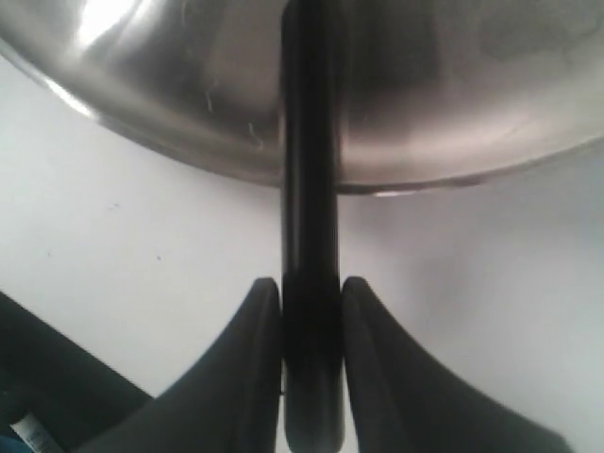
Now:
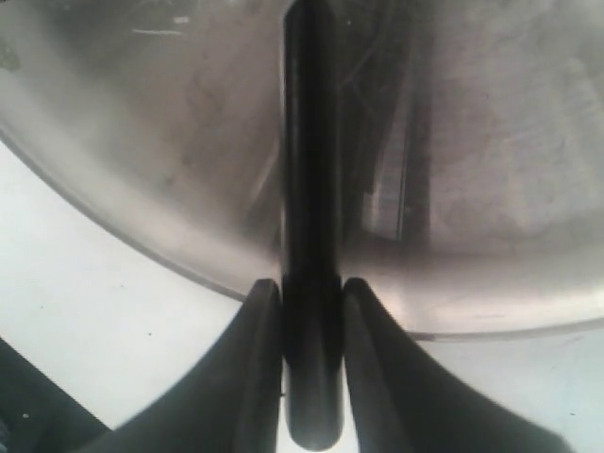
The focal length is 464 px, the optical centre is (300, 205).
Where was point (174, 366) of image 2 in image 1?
[193, 290]
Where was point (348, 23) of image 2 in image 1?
out of view
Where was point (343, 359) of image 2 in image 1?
on the gripper
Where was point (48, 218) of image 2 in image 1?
[39, 149]
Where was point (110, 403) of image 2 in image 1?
[142, 355]
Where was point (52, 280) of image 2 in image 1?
[57, 221]
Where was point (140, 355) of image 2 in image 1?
[157, 285]
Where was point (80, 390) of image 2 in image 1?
[110, 347]
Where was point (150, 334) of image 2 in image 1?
[161, 257]
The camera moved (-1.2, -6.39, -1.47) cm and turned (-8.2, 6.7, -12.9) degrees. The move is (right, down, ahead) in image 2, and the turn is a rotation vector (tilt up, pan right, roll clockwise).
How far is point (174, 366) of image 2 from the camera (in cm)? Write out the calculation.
Match in image 1: (193, 290)
Lens distortion: small
Corrected for the turn = (193, 290) rotated by (8.2, -6.7, 12.9) degrees = (127, 192)
Shift in y = 192 - 366 = -174 px
Pixels from centre = 192 - 205 = -13 px
Depth = (focal length × move down - pixels from centre × move ahead) / shift = (464 × (-6.39) - (-13) × (-1.47)) / (-174) = (-2964.96 - 19.11) / (-174) = -2984.07 / (-174) = 17.1 cm
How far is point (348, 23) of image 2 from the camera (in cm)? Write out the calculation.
Match in image 1: out of view, so can't triangulate
Depth by eye ≈ 11.0 cm
